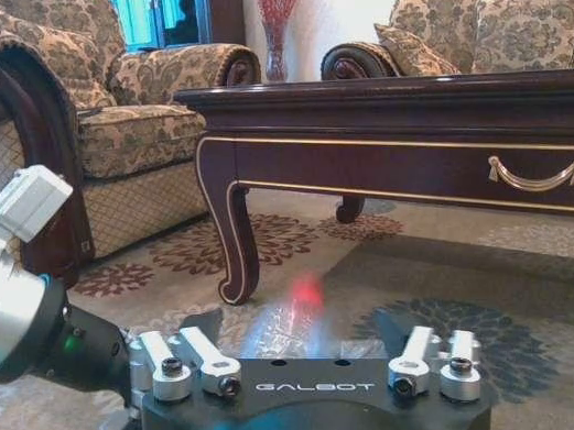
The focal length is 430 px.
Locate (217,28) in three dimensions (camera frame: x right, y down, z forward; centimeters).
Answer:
(-47.4, -127.8, 294.6)

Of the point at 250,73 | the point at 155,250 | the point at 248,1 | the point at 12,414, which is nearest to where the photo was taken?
the point at 12,414

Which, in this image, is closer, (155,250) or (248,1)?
(155,250)

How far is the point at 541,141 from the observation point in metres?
0.647

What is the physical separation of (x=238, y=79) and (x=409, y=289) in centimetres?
110.2

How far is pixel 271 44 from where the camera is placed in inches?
114.79

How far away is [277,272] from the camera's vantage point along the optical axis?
1243 millimetres

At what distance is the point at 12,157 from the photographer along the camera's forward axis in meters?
1.051

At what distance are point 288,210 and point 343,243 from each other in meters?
0.450

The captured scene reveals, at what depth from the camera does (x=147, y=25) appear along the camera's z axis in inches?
124.82

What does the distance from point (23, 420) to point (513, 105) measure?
0.937 meters

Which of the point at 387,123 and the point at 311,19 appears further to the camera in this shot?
the point at 311,19

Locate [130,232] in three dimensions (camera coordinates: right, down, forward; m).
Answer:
(-0.503, 0.057, 1.376)

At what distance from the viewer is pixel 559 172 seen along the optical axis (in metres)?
0.648

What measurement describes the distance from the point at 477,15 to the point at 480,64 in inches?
9.61

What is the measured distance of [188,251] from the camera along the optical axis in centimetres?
142.9

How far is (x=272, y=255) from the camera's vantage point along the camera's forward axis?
1.365 m

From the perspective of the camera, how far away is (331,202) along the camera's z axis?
6.256ft

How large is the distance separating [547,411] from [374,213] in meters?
1.093

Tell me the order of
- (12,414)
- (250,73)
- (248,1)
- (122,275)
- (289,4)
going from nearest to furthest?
(12,414) < (122,275) < (250,73) < (289,4) < (248,1)

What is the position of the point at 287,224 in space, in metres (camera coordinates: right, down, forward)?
(-0.001, 0.038, 1.651)

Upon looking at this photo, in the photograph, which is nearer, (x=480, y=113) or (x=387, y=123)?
(x=480, y=113)

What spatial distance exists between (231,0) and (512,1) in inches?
71.76
